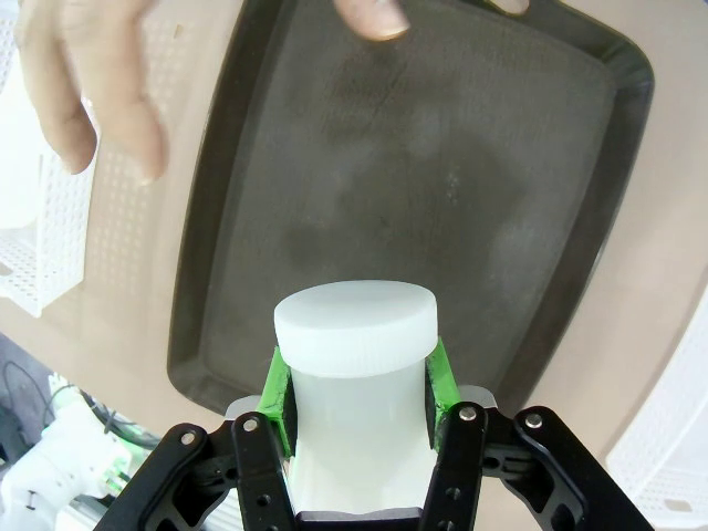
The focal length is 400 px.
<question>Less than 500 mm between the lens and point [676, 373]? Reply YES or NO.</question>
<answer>YES.</answer>
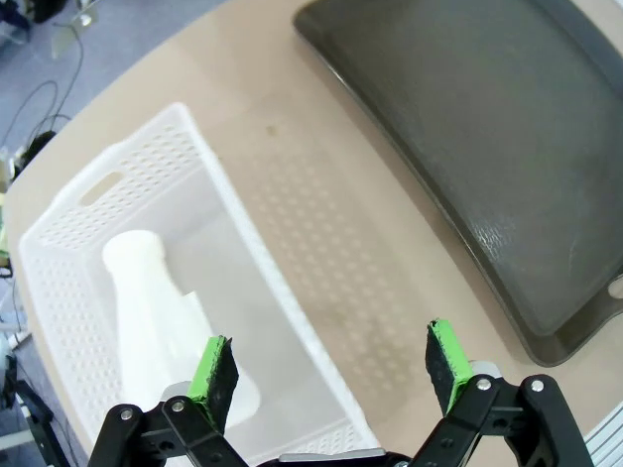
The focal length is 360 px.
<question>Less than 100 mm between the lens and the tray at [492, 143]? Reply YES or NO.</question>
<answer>NO.</answer>
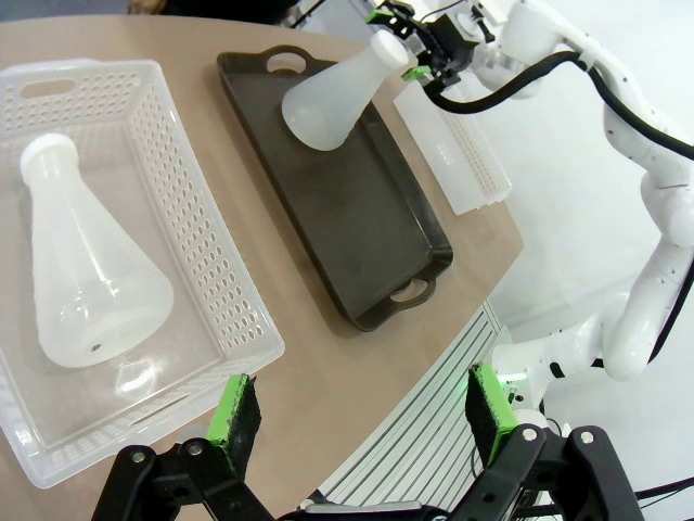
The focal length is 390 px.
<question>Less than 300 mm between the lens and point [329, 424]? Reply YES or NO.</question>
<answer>NO.</answer>
